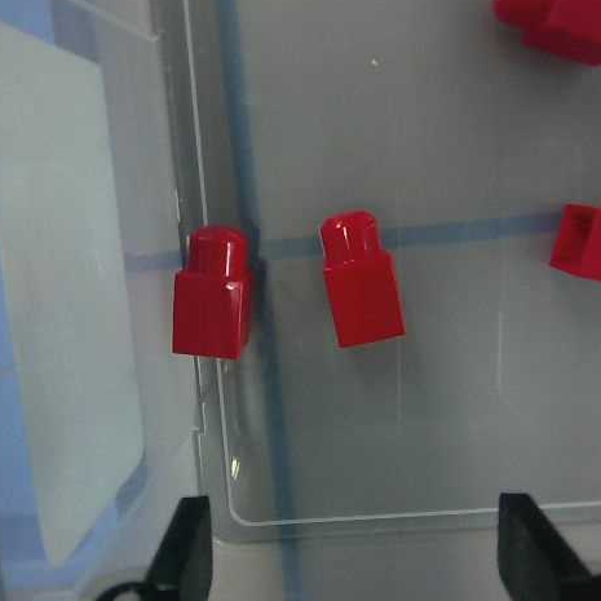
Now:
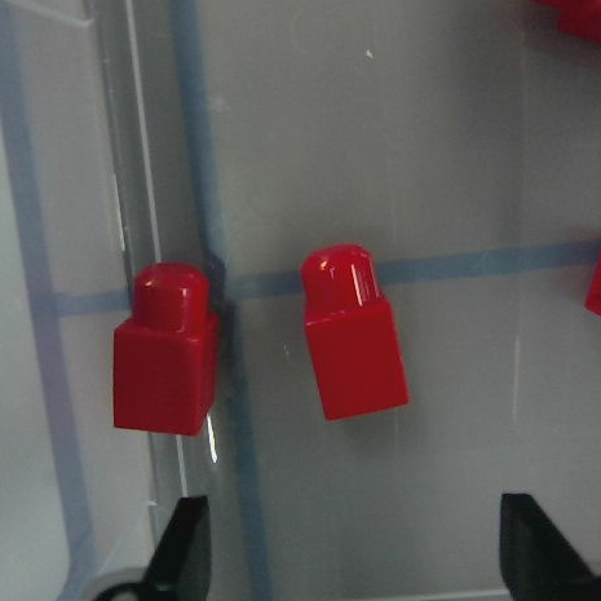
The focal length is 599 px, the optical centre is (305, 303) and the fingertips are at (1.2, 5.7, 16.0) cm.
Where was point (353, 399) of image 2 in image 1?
[360, 330]
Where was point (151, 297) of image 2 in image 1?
[203, 249]
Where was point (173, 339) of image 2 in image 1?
[220, 282]
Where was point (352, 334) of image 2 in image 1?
[360, 277]
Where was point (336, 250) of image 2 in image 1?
[348, 214]
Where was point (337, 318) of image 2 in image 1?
[349, 265]
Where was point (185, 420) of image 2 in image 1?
[228, 348]
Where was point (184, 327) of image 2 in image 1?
[228, 273]
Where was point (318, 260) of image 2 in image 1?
[334, 222]
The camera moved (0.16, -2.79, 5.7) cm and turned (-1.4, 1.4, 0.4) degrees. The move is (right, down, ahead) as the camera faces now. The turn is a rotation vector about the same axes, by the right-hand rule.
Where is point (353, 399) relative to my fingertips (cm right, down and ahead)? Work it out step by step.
Same point in image 1: (360, 330)
Lens distortion: small
Without the rotation = (360, 330) rotated by (1.4, -1.4, -0.4) degrees = (345, 315)
Shift in y = 315 - 399 = -84 px
Pixels from centre = 315 - 303 = 12 px
Depth = (focal length × move down - pixels from centre × move ahead) / shift = (599 × (-2.79) - 12 × 5.7) / (-84) = (-1671.21 - 68.4) / (-84) = -1739.61 / (-84) = 20.7 cm
Right of the camera = (x - centre x) × depth / focal length = (353 - 305) × 20.7 / 599 = 1.7 cm
Down from the camera = (y - centre y) × depth / focal length = (399 - 303) × 20.7 / 599 = 3.3 cm
Offset = (right, down, depth) - fingertips = (1.7, 3.3, 20.7) - (1.2, 5.7, 16.0) = (0.5, -2.4, 4.7) cm
Is that point where the fingertips would close? no
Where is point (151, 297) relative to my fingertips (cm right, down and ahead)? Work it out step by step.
Same point in image 1: (203, 249)
Lens distortion: small
Without the rotation = (203, 249) rotated by (1.4, -1.4, -0.4) degrees = (187, 235)
Shift in y = 235 - 297 = -62 px
Pixels from centre = 235 - 303 = -68 px
Depth = (focal length × move down - pixels from centre × move ahead) / shift = (599 × (-2.79) - (-68) × 5.7) / (-62) = (-1671.21 - (-387.6)) / (-62) = -1283.61 / (-62) = 20.7 cm
Right of the camera = (x - centre x) × depth / focal length = (151 - 305) × 20.7 / 599 = -5.3 cm
Down from the camera = (y - centre y) × depth / focal length = (297 - 303) × 20.7 / 599 = -0.2 cm
Offset = (right, down, depth) - fingertips = (-5.3, -0.2, 20.7) - (1.2, 5.7, 16.0) = (-6.5, -5.9, 4.7) cm
Is that point where the fingertips would close? no
